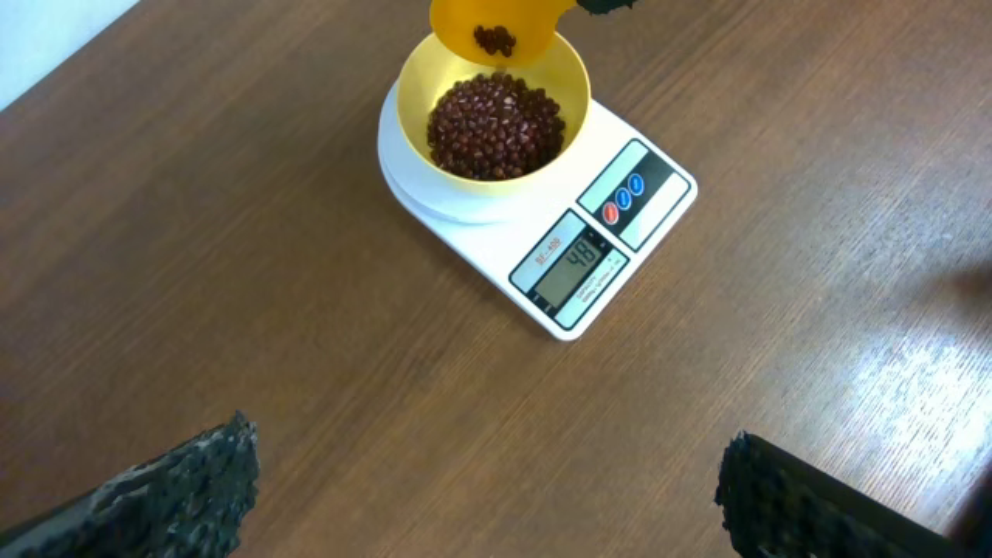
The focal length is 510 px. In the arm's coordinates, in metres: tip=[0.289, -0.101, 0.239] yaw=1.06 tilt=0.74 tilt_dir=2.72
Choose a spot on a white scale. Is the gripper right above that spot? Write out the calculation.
White scale: at (555, 241)
Spot straight below the gripper: (522, 435)
Error right in the picture ≈ 0.024 m
Error up in the picture ≈ 0.129 m
Picture right, in the arm's axes = (cos(yaw), sin(yaw)) = (cos(1.06), sin(1.06)) = (0.489, 0.872)
Picture up, in the arm's axes = (-sin(yaw), cos(yaw)) = (-0.872, 0.489)
Move = error right * picture right + error up * picture up = 0.024 * (0.489, 0.872) + 0.129 * (-0.872, 0.489) = (-0.101, 0.084) m
Goal = tip + move = (0.289, -0.101) + (-0.101, 0.084) = (0.188, -0.017) m
Length of the move = sqrt((-0.101)^2 + 0.084^2) = 0.131 m
Lined up (within 0.02 m)? 0.131 >= 0.02, so no
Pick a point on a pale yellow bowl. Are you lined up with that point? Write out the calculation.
Pale yellow bowl: at (436, 68)
Spot straight below the gripper: (522, 435)
Error right in the picture ≈ -0.055 m
Error up in the picture ≈ 0.235 m
Picture right, in the arm's axes = (cos(yaw), sin(yaw)) = (cos(1.06), sin(1.06)) = (0.489, 0.872)
Picture up, in the arm's axes = (-sin(yaw), cos(yaw)) = (-0.872, 0.489)
Move = error right * picture right + error up * picture up = -0.055 * (0.489, 0.872) + 0.235 * (-0.872, 0.489) = (-0.232, 0.067) m
Goal = tip + move = (0.289, -0.101) + (-0.232, 0.067) = (0.057, -0.034) m
Length of the move = sqrt((-0.232)^2 + 0.067^2) = 0.241 m
Lined up (within 0.02 m)? 0.241 >= 0.02, so no
